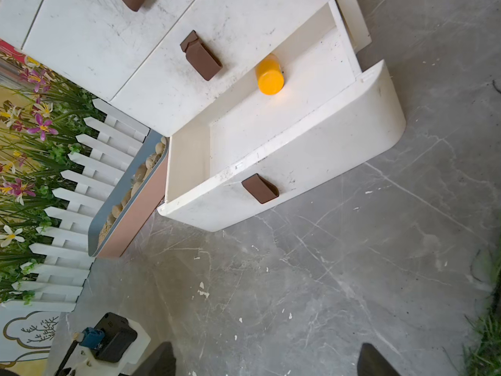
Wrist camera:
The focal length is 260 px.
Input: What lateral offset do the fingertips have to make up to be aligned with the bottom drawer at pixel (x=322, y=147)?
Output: right: 5.2cm
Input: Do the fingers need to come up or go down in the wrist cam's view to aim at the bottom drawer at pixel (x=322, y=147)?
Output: up
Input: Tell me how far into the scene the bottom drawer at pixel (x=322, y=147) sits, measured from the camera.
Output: 21.9cm
